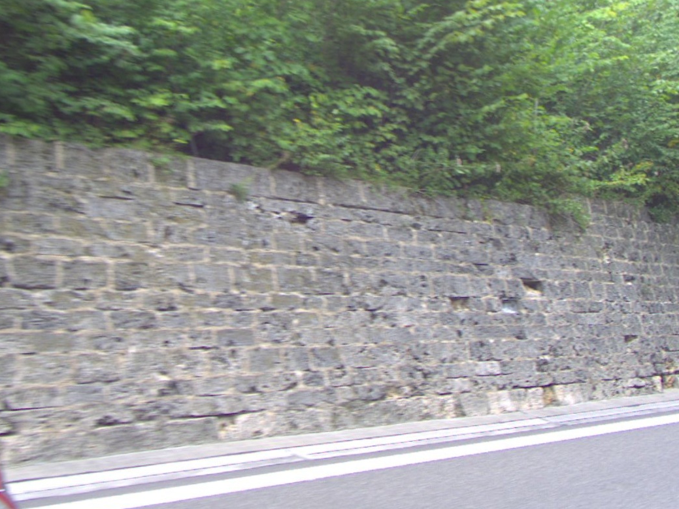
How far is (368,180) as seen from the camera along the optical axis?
8425 millimetres

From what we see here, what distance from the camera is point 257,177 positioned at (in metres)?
7.29

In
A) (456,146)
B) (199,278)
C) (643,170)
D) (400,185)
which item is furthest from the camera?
(643,170)

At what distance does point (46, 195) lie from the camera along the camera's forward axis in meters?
5.67

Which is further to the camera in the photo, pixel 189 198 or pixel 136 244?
pixel 189 198

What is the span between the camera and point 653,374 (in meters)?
11.4

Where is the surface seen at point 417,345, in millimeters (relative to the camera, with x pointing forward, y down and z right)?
(8087, 1088, 932)

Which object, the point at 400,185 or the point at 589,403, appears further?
the point at 589,403

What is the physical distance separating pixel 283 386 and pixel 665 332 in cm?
816

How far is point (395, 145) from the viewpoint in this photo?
8.60 m

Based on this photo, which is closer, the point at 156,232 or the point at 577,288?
the point at 156,232

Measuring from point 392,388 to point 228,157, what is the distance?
3263 mm

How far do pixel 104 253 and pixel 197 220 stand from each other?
43.2 inches

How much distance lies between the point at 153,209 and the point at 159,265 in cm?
57

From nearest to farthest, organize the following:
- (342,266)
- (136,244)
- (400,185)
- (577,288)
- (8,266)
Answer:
(8,266) < (136,244) < (342,266) < (400,185) < (577,288)

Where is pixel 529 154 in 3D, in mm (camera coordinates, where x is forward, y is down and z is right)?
(10557, -1455, 2860)

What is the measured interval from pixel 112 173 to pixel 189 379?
209 centimetres

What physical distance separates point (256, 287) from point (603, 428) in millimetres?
4306

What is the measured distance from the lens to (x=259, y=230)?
7017mm

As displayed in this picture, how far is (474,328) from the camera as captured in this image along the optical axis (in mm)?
8913

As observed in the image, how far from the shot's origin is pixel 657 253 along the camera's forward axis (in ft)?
41.9

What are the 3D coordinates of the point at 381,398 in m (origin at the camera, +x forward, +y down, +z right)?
(7.51, 1.60, 0.47)

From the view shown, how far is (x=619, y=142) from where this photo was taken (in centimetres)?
1037
